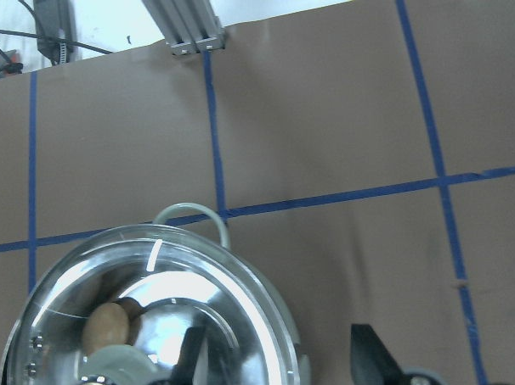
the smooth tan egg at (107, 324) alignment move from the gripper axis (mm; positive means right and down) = -148, 77
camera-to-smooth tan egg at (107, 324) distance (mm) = 375
